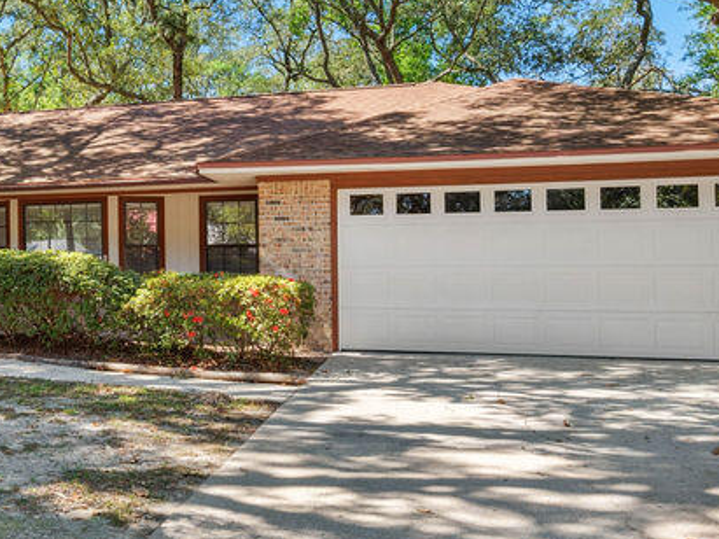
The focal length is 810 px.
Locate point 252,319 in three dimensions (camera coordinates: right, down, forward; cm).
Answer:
(-130, 58, 952)

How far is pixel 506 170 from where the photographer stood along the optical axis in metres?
10.7

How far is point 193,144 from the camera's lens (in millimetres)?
12860

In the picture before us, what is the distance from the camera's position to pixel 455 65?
2572cm

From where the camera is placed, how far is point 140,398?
7.90m

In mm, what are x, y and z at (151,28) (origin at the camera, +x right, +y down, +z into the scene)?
(-6168, -7158, 22892)

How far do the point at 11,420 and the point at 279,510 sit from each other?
10.3 ft

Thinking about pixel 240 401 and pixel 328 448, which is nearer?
pixel 328 448

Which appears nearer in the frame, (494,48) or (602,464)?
(602,464)

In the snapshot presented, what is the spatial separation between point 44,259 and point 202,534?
7.08m

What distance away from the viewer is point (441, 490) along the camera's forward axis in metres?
5.37

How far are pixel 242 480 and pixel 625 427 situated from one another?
3.40 meters

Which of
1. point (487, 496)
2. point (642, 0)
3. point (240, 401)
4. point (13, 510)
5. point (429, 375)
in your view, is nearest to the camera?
point (13, 510)

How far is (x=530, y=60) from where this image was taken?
25697 millimetres

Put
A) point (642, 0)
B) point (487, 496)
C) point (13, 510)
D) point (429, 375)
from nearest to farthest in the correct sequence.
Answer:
1. point (13, 510)
2. point (487, 496)
3. point (429, 375)
4. point (642, 0)

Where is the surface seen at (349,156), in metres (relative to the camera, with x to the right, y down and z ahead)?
(-0.20, -1.42, 10.25)

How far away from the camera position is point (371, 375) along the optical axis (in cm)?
938

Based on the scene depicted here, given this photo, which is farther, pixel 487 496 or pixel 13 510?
pixel 487 496

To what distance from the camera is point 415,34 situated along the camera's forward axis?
25809 millimetres

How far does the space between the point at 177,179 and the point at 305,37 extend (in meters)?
16.1

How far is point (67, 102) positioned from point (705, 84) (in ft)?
65.5

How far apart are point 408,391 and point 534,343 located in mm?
3037

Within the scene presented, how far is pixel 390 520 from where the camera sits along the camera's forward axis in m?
4.77
